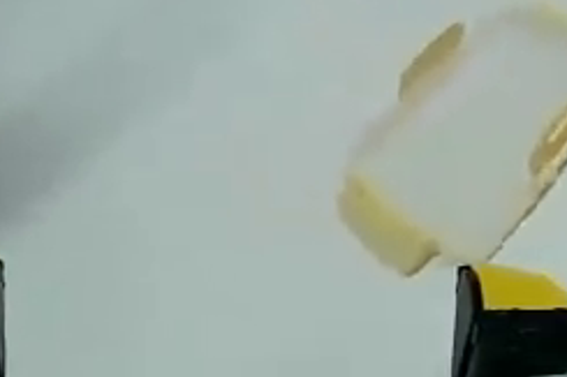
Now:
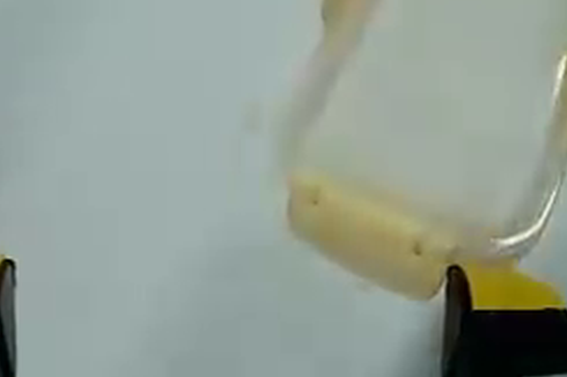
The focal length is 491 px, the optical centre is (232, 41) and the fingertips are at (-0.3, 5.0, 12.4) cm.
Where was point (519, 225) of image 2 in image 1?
[482, 251]
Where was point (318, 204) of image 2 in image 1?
[360, 203]
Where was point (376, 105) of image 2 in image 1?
[414, 153]
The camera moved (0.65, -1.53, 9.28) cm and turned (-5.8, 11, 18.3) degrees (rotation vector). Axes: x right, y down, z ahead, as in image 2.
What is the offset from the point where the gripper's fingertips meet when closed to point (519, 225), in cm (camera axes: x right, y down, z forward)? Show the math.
In image 1: (482, 251)
Lens distortion: too large to triangulate
Estimated depth ≈ 13.2 cm
Right of the camera ≈ 9.4 cm
Down from the camera ≈ 6.0 cm
Offset = (right, down, depth) − fingertips = (9.4, 6.0, 13.2) − (-0.3, 5.0, 12.4) = (9.7, 1.0, 0.8) cm
Between the fingers? no
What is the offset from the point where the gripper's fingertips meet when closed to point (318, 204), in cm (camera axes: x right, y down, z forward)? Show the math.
In image 1: (360, 203)
Lens distortion: significant, but it mostly cancels in the depth
Corrected for the turn = (360, 203) rotated by (5.8, -11, -18.3) degrees = (296, 115)
Shift in y = 115 − 204 = -89 px
Pixels from centre = 115 − 41 = 74 px
Depth = (focal length × move down − pixels from centre × move ahead) ÷ shift = (491 × (-1.53) − 74 × 9.28) ÷ (-89) = (-751.23 − 686.72) ÷ (-89) = -1437.95 ÷ (-89) = 16.2 cm
Right of the camera ≈ 3.0 cm
Down from the camera ≈ 5.7 cm
Offset = (right, down, depth) − fingertips = (3.0, 5.7, 16.2) − (-0.3, 5.0, 12.4) = (3.3, 0.7, 3.8) cm
Between the fingers? no
